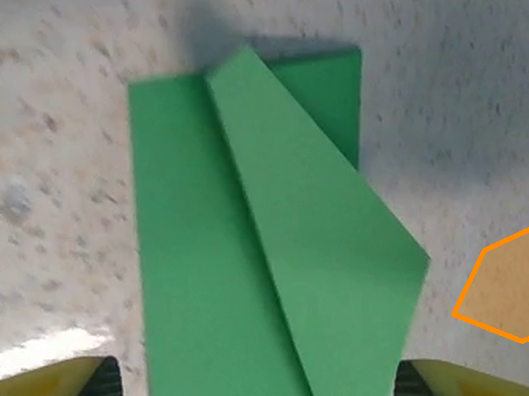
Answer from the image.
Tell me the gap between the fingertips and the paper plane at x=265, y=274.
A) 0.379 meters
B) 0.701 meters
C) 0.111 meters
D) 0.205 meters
C) 0.111 meters
